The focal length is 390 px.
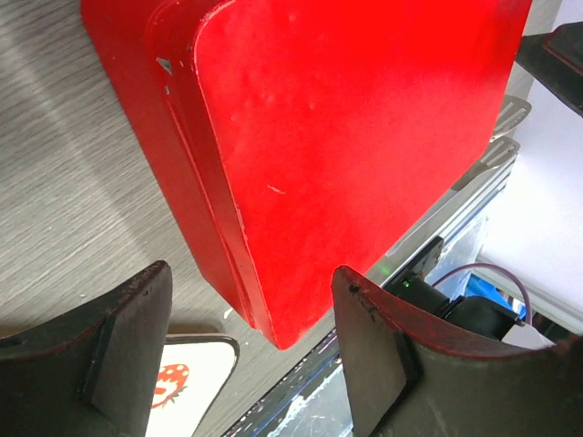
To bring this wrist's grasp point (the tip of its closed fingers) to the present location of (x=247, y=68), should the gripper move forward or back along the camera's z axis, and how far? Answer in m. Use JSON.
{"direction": "back", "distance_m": 0.027}

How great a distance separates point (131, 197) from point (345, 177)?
109 mm

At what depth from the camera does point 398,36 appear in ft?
0.568

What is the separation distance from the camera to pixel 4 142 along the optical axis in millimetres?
144

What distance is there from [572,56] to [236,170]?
0.653 feet

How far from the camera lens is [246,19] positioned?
0.370ft

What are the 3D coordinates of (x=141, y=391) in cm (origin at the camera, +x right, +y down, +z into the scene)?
(-4.2, 4.9, 10.6)

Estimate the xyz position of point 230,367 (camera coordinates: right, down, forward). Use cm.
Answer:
(-5.3, 12.8, 33.2)

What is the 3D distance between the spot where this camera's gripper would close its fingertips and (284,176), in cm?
4.0

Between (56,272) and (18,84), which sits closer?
(18,84)

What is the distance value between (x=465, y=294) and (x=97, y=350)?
0.971 metres

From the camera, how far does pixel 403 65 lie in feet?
0.612

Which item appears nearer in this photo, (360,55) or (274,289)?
(360,55)

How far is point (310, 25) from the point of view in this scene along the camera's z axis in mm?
132

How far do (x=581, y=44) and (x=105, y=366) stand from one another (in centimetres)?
26.5

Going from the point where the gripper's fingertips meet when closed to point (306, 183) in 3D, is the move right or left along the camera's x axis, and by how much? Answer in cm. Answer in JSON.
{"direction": "right", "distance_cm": 2.2}

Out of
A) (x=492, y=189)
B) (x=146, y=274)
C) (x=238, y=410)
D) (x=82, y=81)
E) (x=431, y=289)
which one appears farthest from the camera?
(x=492, y=189)

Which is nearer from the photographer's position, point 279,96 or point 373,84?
point 279,96

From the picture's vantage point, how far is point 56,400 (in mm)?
60

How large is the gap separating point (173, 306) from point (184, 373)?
0.265ft

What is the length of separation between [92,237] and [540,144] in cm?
67.6

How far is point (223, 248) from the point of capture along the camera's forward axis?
18.2 centimetres

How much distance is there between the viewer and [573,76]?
0.292 m

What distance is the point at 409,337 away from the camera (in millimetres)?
78

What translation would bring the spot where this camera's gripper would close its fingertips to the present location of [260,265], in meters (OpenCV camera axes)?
(0.002, 0.002, 0.026)

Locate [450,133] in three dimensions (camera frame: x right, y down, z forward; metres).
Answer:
(0.103, -0.056, 0.268)

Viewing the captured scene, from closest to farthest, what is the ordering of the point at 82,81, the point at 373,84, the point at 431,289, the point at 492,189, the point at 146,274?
the point at 146,274 < the point at 82,81 < the point at 373,84 < the point at 431,289 < the point at 492,189
